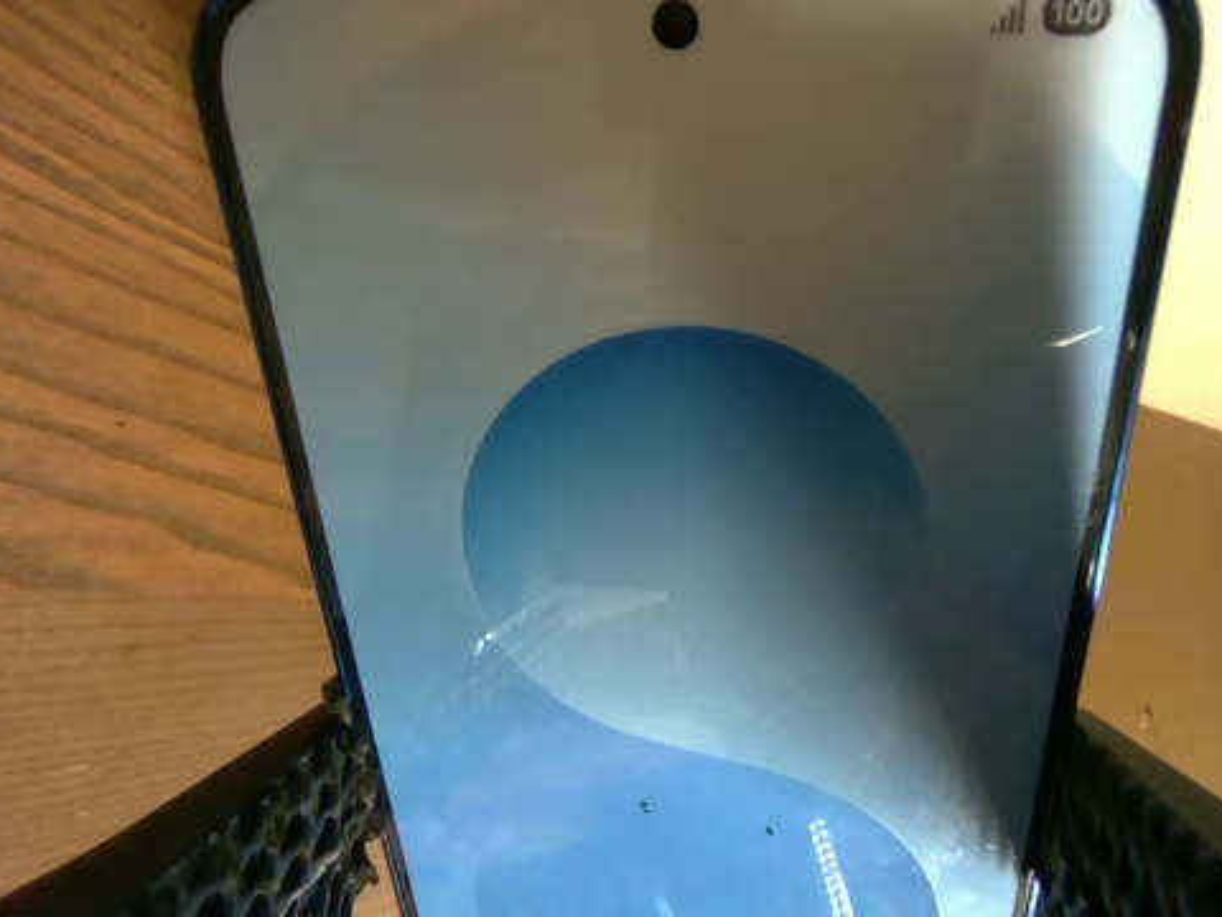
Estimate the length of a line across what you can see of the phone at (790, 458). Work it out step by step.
Physical span ≈ 7.5 cm
Endpoints: (288, 458), (1121, 458)
Span in the image = 1121 − 288 = 833 px
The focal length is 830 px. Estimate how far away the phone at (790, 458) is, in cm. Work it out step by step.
Distance from the camera = focal length × physical span / span in the image = 830 × 7.5 / 833 = 7.5 cm
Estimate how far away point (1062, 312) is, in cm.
6.5
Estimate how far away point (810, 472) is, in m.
0.074
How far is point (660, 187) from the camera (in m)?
0.066
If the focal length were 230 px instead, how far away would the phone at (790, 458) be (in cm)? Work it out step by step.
Distance from the camera = focal length × physical span / span in the image = 230 × 7.5 / 833 = 2.1 cm
